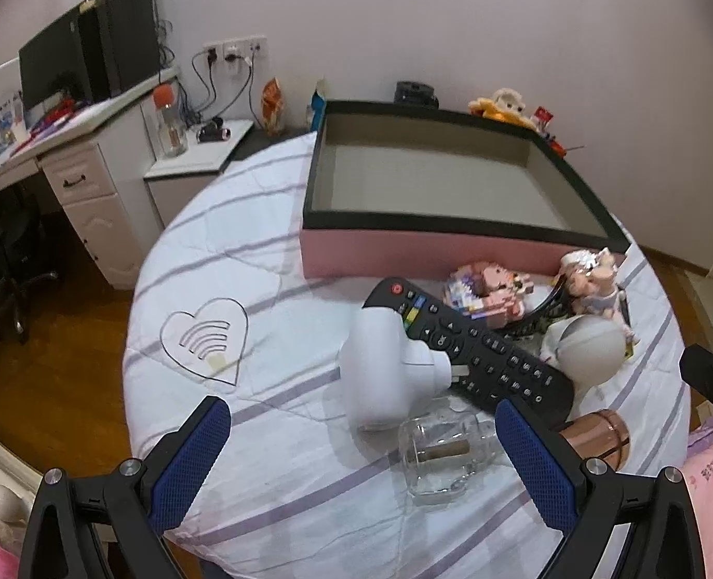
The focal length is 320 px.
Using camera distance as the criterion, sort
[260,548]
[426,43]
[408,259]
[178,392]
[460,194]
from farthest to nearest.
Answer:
[426,43] → [460,194] → [408,259] → [178,392] → [260,548]

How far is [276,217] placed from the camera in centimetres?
27.3

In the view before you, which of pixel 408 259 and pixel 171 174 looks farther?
pixel 171 174

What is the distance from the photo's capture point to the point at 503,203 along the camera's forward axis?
0.31 m

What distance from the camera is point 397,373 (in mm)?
142

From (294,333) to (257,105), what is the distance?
3.843ft

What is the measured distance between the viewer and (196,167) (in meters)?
0.86

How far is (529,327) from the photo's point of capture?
0.20 metres

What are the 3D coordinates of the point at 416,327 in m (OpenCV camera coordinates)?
(0.037, 0.023, 0.194)

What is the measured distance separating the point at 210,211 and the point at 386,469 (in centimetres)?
26.1

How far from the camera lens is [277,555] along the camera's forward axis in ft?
0.38

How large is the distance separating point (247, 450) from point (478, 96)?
1.29 meters

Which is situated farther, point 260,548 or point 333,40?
point 333,40

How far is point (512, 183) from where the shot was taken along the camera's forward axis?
0.34 m

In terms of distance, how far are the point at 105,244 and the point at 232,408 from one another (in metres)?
1.11

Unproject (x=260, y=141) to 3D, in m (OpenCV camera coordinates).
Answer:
(-0.339, -0.531, 1.022)

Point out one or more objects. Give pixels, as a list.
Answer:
- glass jar (441, 453)

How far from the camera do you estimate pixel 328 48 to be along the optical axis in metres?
0.89
